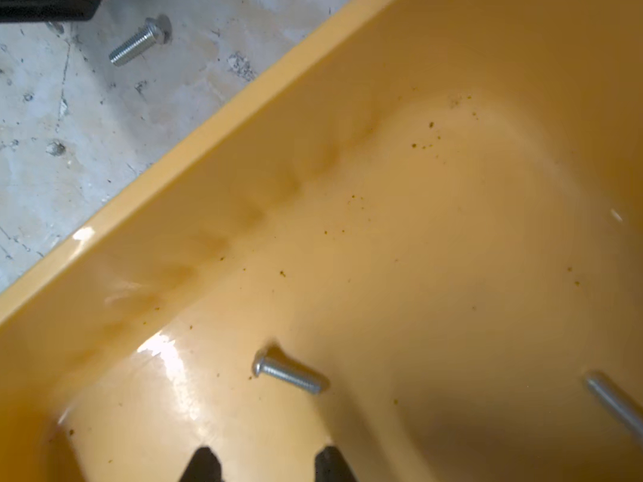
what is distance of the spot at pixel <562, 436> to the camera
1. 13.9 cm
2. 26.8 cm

1

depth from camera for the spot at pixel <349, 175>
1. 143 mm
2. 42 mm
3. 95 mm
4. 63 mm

1

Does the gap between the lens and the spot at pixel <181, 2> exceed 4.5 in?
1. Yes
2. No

1

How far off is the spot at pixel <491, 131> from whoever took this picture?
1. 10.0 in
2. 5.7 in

2

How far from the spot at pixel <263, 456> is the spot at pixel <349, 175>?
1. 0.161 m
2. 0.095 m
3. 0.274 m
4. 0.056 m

2

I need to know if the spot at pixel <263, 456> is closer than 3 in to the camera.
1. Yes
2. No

2

